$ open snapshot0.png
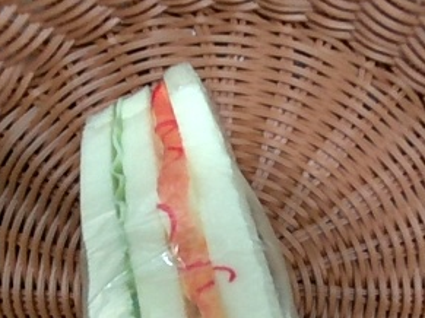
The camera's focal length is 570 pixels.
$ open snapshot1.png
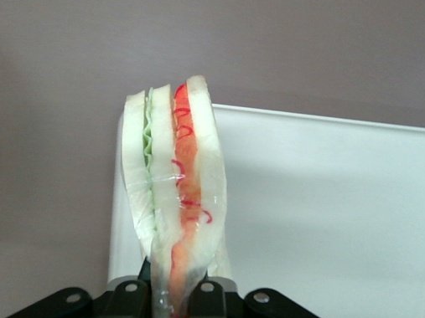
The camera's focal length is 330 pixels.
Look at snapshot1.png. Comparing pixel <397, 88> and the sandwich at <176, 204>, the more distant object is pixel <397, 88>.
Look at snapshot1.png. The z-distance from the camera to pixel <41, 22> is thirty-two centimetres.
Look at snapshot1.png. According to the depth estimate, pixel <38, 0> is thirty-one centimetres from the camera.
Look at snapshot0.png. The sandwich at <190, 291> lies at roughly fourteen centimetres from the camera.
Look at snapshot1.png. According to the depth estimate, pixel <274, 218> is thirty-six centimetres from the camera.
